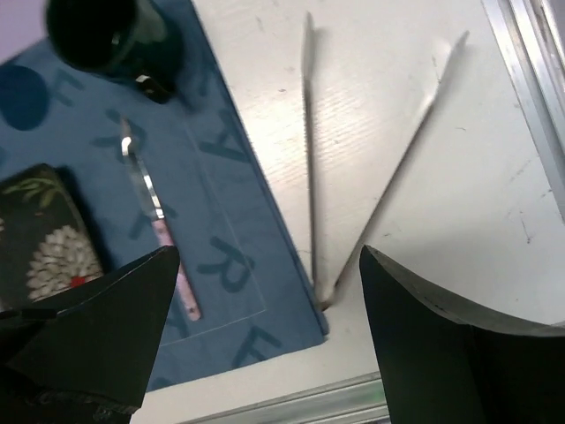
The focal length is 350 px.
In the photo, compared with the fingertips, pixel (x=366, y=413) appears lower.
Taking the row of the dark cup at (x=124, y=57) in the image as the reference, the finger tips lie below it.
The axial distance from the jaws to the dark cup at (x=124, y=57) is 18.8 cm.
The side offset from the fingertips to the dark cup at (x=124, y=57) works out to 12.1 cm left.
